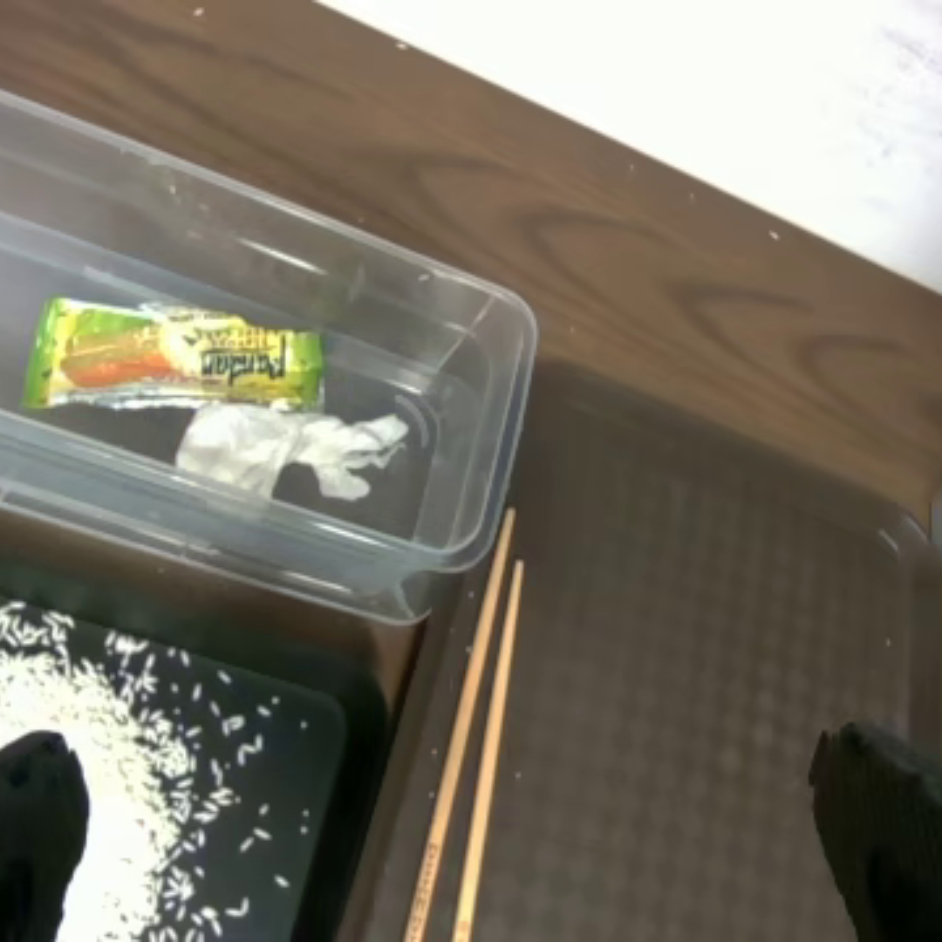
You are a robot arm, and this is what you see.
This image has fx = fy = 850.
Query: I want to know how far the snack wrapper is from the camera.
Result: That's 410 millimetres.
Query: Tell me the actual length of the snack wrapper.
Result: About 131 millimetres, I think.
